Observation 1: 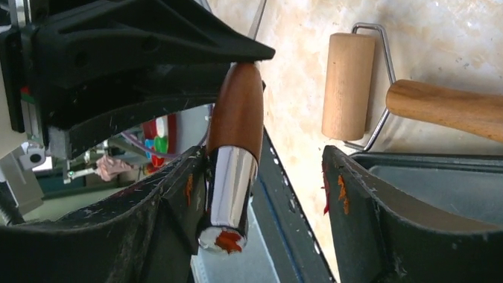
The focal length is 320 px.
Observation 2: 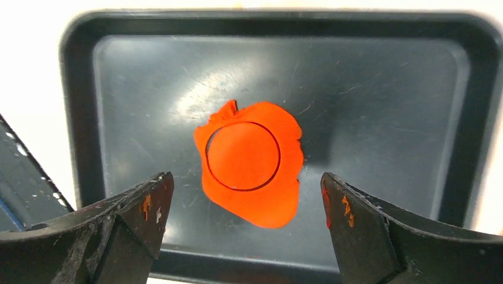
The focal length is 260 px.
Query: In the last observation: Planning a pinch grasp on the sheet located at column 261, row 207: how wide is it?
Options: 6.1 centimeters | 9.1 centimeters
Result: 9.1 centimeters
